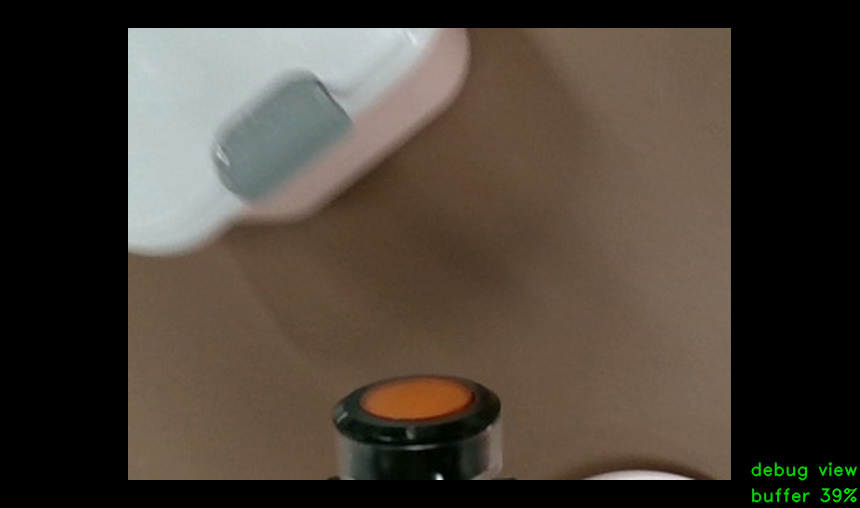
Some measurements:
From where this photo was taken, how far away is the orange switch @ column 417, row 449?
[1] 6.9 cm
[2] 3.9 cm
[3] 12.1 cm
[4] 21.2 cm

[3]

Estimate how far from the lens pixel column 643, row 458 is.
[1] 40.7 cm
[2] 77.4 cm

[1]

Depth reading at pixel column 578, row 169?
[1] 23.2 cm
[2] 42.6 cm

[2]

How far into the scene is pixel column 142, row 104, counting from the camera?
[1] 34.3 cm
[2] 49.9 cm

[1]

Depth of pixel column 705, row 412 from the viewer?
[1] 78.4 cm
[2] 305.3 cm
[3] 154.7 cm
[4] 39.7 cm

[4]

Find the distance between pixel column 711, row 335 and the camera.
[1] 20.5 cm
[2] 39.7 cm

[2]

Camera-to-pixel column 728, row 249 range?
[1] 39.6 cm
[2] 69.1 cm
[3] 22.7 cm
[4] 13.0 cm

[1]

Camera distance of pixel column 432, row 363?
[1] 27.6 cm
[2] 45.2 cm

[2]

